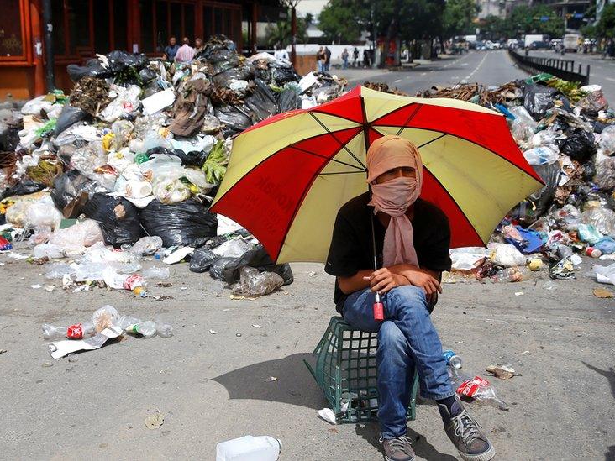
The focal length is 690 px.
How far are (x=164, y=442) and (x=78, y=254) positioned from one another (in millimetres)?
3461

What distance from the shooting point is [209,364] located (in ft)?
13.0

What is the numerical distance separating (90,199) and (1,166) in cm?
257

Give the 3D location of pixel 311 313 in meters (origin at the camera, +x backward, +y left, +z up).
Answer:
(-4.84, -0.03, -0.59)

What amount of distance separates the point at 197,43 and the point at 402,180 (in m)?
16.5

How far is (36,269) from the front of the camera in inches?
230

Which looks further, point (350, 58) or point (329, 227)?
point (350, 58)

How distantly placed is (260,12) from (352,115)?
3152cm

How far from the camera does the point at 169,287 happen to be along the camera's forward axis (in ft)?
17.7

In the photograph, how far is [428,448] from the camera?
3.06 m

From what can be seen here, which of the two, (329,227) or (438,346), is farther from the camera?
(329,227)

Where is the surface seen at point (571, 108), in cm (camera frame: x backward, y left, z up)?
(-846, -322, 148)

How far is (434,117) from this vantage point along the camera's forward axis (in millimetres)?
2988

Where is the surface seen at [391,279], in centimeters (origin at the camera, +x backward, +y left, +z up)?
(-284, -34, -20)

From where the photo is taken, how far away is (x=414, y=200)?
9.20ft

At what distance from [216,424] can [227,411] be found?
0.14 metres

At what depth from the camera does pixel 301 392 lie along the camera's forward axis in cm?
361

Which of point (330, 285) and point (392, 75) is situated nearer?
point (330, 285)

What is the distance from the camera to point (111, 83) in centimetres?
915

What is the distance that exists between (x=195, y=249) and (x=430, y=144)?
345 cm

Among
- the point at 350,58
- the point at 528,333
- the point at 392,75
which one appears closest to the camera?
the point at 528,333

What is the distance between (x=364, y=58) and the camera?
52.4 m

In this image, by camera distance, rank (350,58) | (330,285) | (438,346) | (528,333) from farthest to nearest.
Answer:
(350,58) → (330,285) → (528,333) → (438,346)
